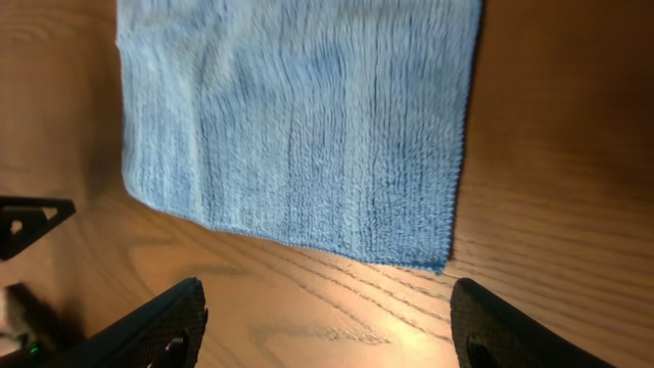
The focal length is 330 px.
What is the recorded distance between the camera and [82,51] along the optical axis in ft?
1.154

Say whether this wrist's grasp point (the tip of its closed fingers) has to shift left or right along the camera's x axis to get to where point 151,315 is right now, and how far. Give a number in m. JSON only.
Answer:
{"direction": "left", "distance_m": 0.036}

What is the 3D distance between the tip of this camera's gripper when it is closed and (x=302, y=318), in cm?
12.7

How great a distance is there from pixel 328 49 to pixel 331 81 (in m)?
0.017

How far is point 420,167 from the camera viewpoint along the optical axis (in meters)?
0.157

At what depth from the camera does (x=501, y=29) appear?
137 mm

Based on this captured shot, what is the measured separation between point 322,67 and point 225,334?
0.210 metres

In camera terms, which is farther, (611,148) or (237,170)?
(237,170)

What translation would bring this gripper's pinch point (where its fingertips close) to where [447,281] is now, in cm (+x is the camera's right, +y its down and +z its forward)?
(5.9, 1.3, 6.4)

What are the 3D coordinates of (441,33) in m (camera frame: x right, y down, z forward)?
(0.054, -0.068, 0.150)

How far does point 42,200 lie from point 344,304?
31.6cm

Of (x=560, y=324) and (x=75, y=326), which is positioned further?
(x=75, y=326)

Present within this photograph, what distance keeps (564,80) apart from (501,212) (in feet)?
0.188

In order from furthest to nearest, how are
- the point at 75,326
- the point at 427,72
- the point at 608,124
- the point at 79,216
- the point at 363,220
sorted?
1. the point at 75,326
2. the point at 79,216
3. the point at 363,220
4. the point at 427,72
5. the point at 608,124

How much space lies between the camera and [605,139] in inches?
4.80

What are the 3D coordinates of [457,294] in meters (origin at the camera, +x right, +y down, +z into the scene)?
(0.038, 0.032, 0.094)

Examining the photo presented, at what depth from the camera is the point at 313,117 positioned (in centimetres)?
19.5

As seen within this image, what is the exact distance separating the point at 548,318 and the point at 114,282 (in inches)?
15.38

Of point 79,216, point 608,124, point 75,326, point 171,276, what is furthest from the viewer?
point 75,326

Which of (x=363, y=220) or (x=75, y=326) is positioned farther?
(x=75, y=326)

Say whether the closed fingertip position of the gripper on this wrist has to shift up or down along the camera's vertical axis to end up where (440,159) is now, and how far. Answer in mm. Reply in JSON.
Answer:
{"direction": "up", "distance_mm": 45}

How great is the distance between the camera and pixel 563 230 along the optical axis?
0.431 feet

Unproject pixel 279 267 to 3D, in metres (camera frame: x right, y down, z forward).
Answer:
(-0.029, 0.056, 0.219)

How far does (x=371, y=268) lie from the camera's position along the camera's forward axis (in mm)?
181

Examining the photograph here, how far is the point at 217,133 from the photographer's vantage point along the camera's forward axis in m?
0.241

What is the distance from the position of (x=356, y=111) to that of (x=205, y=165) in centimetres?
13.1

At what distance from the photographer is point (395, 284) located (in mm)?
174
